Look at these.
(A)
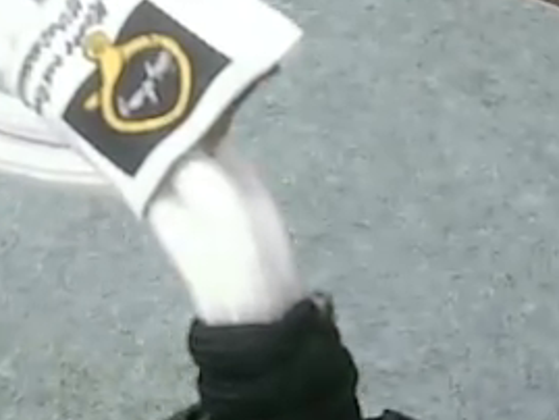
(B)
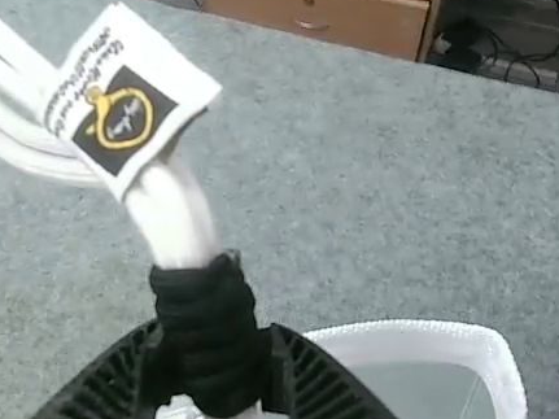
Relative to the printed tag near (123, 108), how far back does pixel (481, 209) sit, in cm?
27.7 centimetres
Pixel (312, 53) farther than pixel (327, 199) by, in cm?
6.1 centimetres
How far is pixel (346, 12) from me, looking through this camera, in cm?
118.2 centimetres
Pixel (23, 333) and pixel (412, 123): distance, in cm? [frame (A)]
19.6 centimetres
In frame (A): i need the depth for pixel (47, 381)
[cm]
39.6 centimetres
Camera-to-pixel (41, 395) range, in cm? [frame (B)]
34.7 centimetres
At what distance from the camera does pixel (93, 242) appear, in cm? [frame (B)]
39.5 centimetres
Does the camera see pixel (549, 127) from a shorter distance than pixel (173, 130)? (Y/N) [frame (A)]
N
